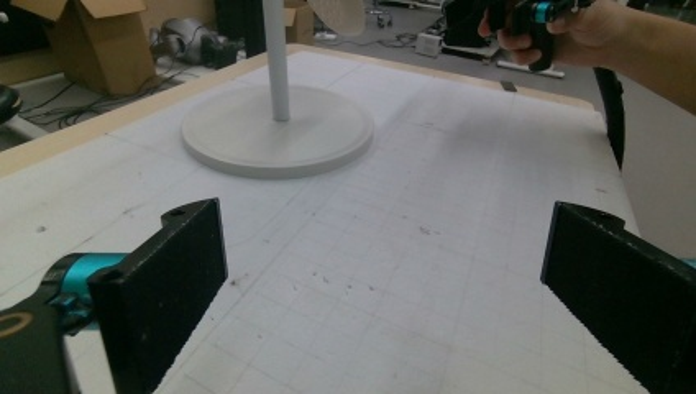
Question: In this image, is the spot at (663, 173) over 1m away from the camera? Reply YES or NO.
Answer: YES

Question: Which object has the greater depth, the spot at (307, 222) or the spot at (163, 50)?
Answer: the spot at (163, 50)

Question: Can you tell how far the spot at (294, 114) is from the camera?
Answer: 0.42m

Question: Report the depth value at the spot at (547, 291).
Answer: 0.24m

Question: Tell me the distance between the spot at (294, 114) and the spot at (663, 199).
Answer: 1.89m

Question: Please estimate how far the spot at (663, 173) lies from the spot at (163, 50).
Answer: 2.93m

